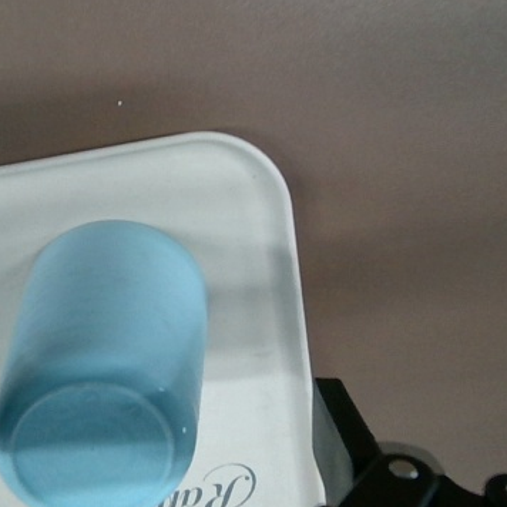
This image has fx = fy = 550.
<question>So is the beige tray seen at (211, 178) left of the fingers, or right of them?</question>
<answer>Right</answer>
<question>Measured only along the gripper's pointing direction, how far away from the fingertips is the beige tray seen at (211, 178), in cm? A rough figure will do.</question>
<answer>6 cm</answer>
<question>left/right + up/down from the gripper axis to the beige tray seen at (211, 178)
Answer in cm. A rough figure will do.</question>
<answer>2 cm right, 6 cm up</answer>
